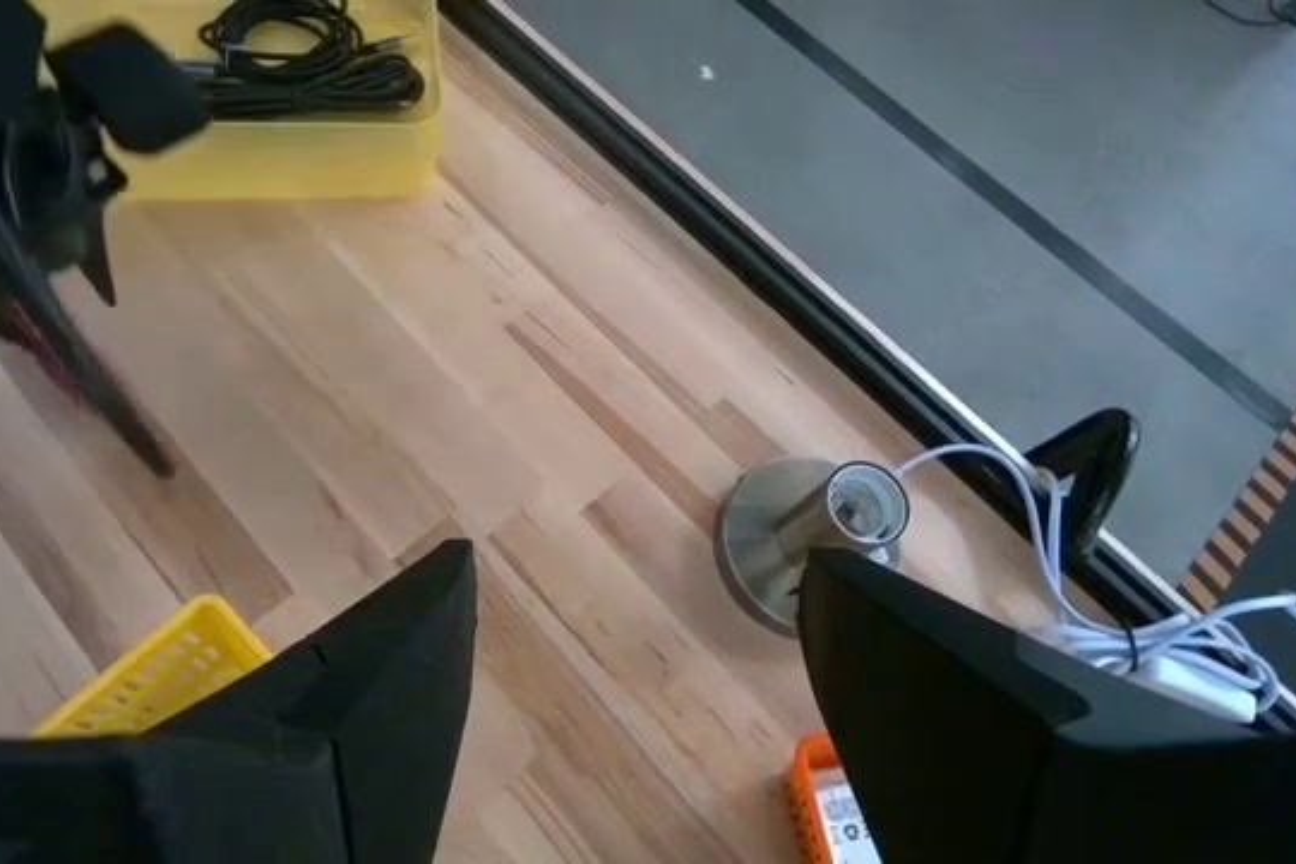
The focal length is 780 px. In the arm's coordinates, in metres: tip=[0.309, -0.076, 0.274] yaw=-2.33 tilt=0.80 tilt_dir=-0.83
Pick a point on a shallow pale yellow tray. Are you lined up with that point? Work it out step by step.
Shallow pale yellow tray: at (332, 140)
Spot straight below the gripper: (547, 735)
Offset right in the picture ≈ -0.136 m
Offset up in the picture ≈ 0.322 m
Picture right, in the arm's axes = (cos(yaw), sin(yaw)) = (cos(-2.33), sin(-2.33)) = (-0.688, -0.725)
Picture up, in the arm's axes = (-sin(yaw), cos(yaw)) = (0.725, -0.688)
Move = offset right × picture right + offset up × picture up = -0.136 × (-0.688, -0.725) + 0.322 × (0.725, -0.688) = (0.327, -0.123) m
Target = tip + move = (0.309, -0.076) + (0.327, -0.123) = (0.636, -0.199) m
Length of the move = √(0.327² + (-0.123)²) = 0.349 m
Lined up (within 0.02 m)? 0.349 ≥ 0.02, so no
